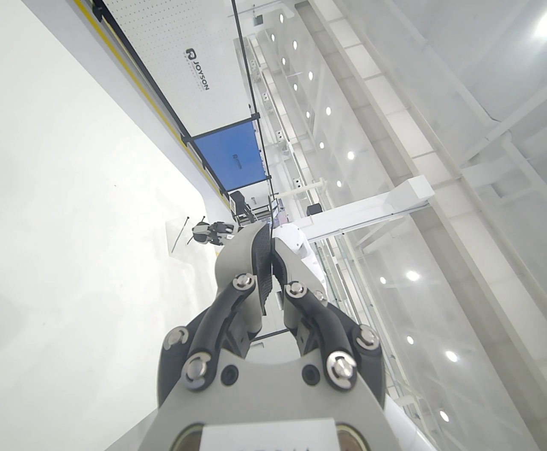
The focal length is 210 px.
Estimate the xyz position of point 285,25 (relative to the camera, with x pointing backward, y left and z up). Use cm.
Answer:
(-446.9, -39.0, 499.0)

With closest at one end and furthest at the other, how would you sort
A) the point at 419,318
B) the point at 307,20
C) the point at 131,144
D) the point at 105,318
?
1. the point at 105,318
2. the point at 131,144
3. the point at 419,318
4. the point at 307,20

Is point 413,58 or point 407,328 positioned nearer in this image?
point 413,58

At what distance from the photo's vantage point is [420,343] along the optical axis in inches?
126.22

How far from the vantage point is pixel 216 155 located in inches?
109.68

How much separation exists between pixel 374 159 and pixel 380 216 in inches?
52.70

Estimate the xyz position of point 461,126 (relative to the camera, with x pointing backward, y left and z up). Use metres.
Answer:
(-2.037, -2.094, 1.201)

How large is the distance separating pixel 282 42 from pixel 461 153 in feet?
16.056

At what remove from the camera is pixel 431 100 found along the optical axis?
2.285m

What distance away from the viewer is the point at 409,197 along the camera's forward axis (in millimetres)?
2225

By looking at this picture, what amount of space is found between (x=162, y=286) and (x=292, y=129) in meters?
5.397

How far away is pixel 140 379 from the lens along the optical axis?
28.7 cm

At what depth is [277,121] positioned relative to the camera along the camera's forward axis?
15.878 feet

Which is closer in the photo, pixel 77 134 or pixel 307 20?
pixel 77 134

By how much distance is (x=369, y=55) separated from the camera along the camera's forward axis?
302.7 cm

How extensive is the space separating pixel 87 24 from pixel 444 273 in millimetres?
4195

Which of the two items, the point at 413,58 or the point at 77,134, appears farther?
the point at 413,58

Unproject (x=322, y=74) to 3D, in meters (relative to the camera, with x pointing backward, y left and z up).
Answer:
(-3.909, -1.081, 3.321)

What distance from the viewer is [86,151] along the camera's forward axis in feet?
0.988

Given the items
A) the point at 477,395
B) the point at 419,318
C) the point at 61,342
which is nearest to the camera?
the point at 61,342

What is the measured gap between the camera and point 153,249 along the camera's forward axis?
0.411 m

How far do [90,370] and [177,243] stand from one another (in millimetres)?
324

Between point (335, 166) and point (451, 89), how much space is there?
2.518m
